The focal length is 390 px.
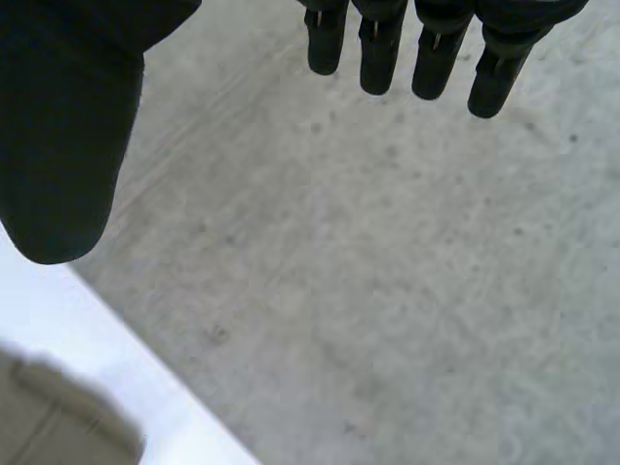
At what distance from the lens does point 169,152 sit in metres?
0.50

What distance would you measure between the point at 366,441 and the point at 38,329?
1.388ft

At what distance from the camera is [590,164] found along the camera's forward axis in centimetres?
51.8

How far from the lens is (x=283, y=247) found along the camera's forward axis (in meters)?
0.50

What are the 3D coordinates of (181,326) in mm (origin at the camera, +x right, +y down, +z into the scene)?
(-162, 118, 484)

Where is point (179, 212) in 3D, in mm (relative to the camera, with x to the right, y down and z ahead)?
(-169, -27, 496)

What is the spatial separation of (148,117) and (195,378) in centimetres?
34.4

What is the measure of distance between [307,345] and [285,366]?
3.8cm

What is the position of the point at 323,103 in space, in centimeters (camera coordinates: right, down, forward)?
(1.8, -17.2, 51.3)

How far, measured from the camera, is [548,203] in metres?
0.51

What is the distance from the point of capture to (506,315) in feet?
1.63

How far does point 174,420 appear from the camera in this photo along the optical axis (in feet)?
1.50

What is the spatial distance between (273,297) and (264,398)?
12.5cm

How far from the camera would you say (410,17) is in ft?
1.73

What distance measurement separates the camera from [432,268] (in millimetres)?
500

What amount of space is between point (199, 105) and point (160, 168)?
98 mm

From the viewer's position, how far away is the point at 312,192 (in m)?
0.50

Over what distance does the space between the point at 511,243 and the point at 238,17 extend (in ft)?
1.56
